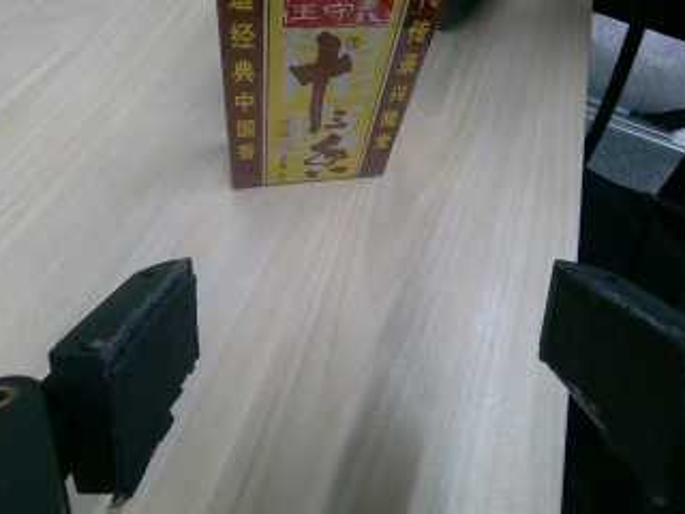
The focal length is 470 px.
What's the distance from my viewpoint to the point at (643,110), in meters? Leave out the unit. 1.172
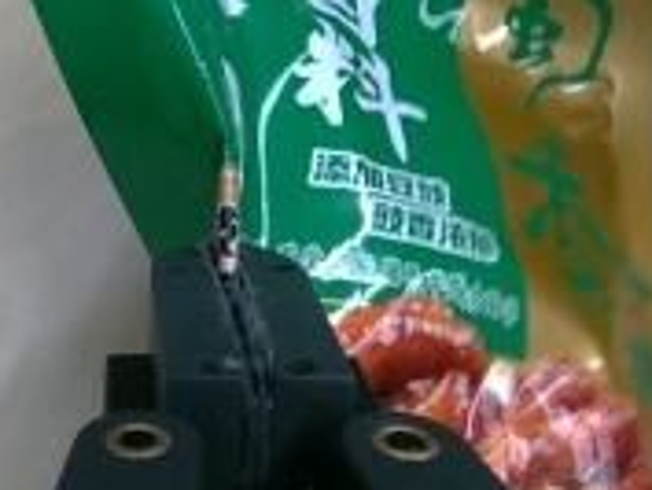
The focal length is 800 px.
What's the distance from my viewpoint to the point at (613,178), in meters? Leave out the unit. 0.194
